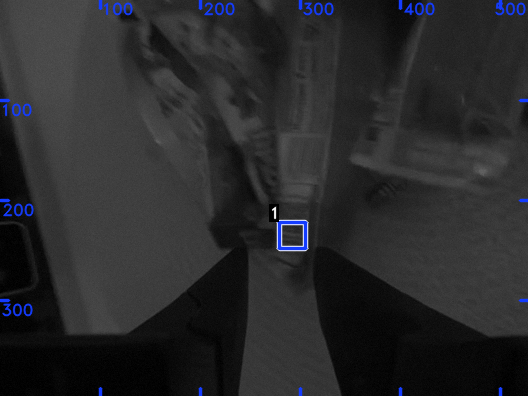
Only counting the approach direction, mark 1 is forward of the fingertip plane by 0.4 inches.
